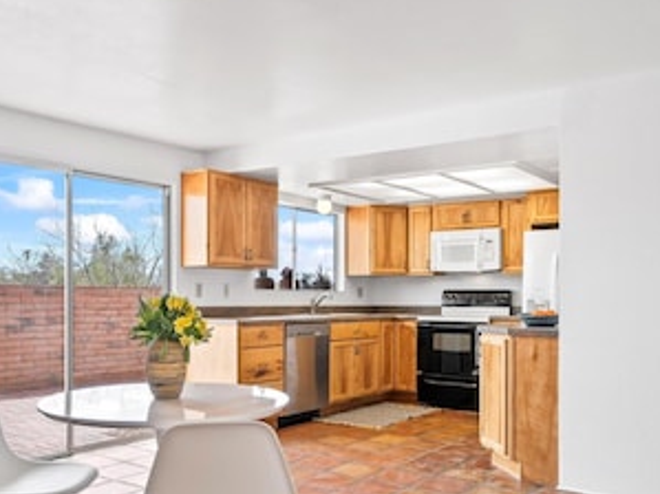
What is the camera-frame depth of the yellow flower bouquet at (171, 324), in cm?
239.1
